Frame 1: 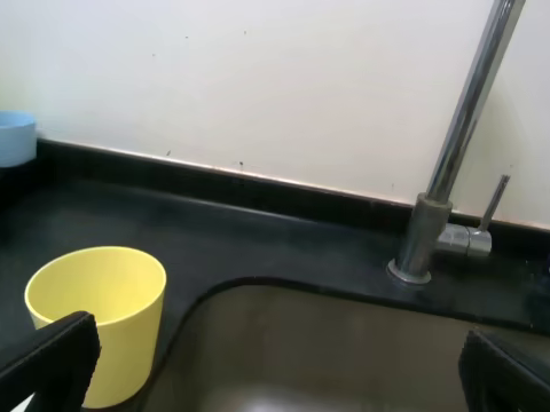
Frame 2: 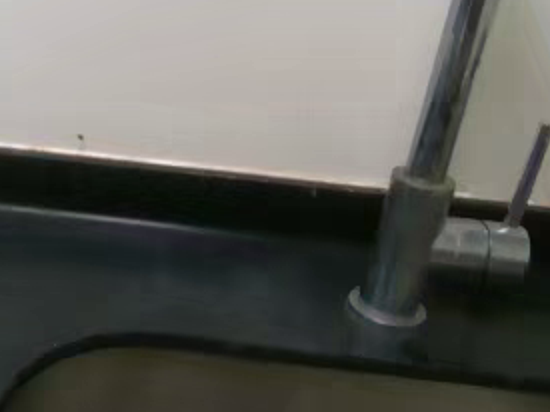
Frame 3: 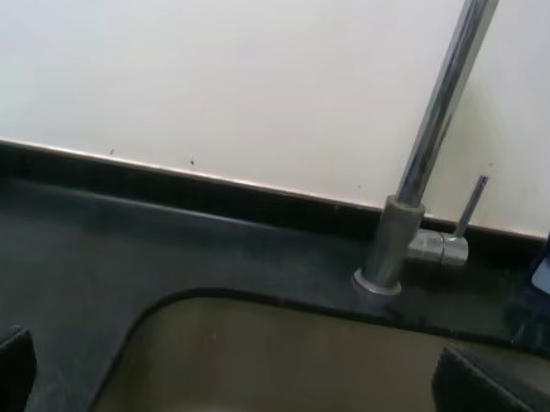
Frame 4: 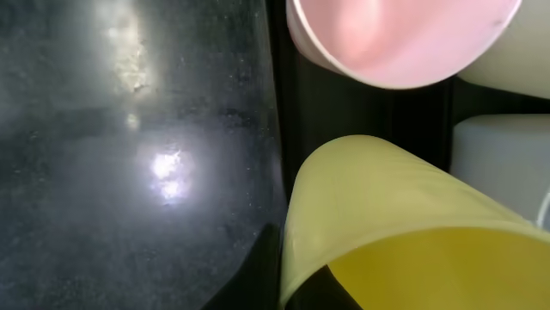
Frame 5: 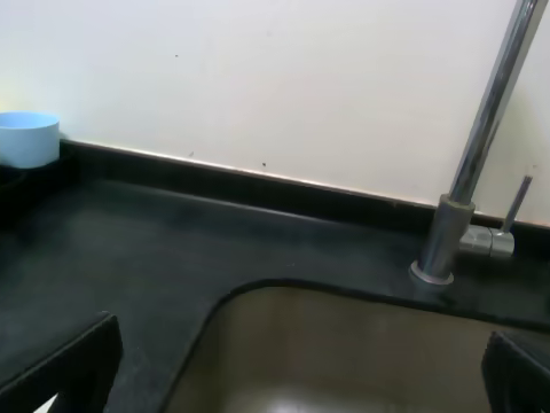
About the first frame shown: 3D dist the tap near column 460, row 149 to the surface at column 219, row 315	27.6 centimetres
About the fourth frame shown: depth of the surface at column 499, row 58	13.1 centimetres
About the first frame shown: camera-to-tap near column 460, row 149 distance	35.5 centimetres
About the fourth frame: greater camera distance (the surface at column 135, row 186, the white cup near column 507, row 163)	The surface at column 135, row 186
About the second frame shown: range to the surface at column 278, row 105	47.8 centimetres
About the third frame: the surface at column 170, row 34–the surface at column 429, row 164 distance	28.6 centimetres
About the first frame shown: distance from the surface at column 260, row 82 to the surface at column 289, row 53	4.7 centimetres
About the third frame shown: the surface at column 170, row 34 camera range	42.5 centimetres
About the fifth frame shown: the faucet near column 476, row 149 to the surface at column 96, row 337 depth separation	25.6 centimetres
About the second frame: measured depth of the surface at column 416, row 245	40.7 centimetres
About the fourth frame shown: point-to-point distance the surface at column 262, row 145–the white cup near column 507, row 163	13.0 centimetres
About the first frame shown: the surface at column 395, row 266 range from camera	41.5 centimetres
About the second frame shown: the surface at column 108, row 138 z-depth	47.4 centimetres
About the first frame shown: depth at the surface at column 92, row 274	25.8 centimetres
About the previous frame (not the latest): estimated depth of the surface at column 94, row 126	16.3 centimetres
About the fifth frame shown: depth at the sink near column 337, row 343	36.7 centimetres
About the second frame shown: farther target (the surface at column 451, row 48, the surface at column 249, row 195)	The surface at column 249, row 195
